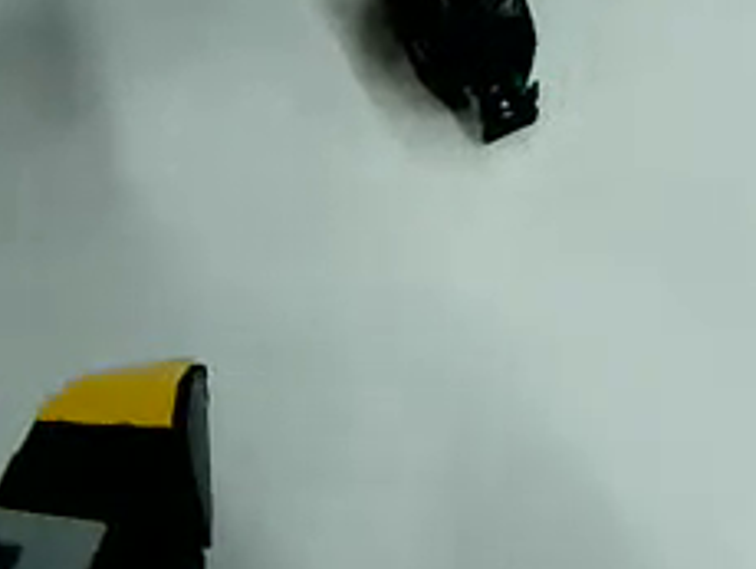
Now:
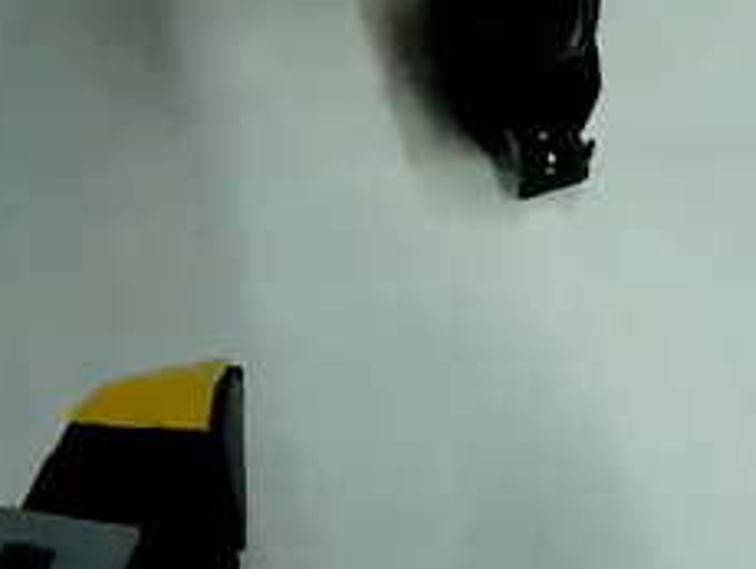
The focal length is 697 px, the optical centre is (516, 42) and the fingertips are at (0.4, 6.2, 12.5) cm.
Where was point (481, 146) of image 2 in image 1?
[446, 103]
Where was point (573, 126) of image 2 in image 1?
[519, 75]
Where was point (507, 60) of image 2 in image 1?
[458, 27]
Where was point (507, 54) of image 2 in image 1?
[457, 21]
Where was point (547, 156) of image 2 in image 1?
[501, 103]
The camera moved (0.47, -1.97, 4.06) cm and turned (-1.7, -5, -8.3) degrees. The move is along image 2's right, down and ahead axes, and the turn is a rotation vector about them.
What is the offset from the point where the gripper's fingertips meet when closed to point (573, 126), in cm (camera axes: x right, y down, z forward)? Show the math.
In image 1: (519, 75)
Lens distortion: small
Without the rotation = (519, 75) rotated by (1.7, 5, 8.3) degrees = (576, 59)
Disparity in y = 59 − 126 = -67 px
Pixels from centre = 59 − 42 = 17 px
Depth = (focal length × move down − pixels from centre × move ahead) / disparity = (697 × (-1.97) − 17 × 4.06) / (-67) = (-1373.09 − 69.02) / (-67) = -1442.11 / (-67) = 21.5 cm
Right of the camera = (x − centre x) × depth / focal length = (573 − 516) × 21.5 / 697 = 1.8 cm
Down from the camera = (y − centre y) × depth / focal length = (126 − 42) × 21.5 / 697 = 2.6 cm
From the fingertips = (right, down, depth) − fingertips = (1.8, 2.6, 21.5) − (0.4, 6.2, 12.5) = (1.4, -3.6, 9.0) cm
Between the fingers? no
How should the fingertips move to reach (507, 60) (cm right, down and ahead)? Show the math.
In image 1: (458, 27)
Lens distortion: small
Without the rotation = (458, 27) rotated by (1.7, 5, 8.3) degrees = (523, 3)
Disparity in y = 3 − 60 = -57 px
Pixels from centre = 3 − 42 = -39 px
Depth = (focal length × move down − pixels from centre × move ahead) / disparity = (697 × (-1.97) − (-39) × 4.06) / (-57) = (-1373.09 − (-158.34)) / (-57) = -1214.75 / (-57) = 21.3 cm
Right of the camera = (x − centre x) × depth / focal length = (507 − 516) × 21.3 / 697 = -0.3 cm
Down from the camera = (y − centre y) × depth / focal length = (60 − 42) × 21.3 / 697 = 0.6 cm
From the fingertips = (right, down, depth) − fingertips = (-0.3, 0.6, 21.3) − (0.4, 6.2, 12.5) = (-0.7, -5.6, 8.8) cm
Between the fingers? no
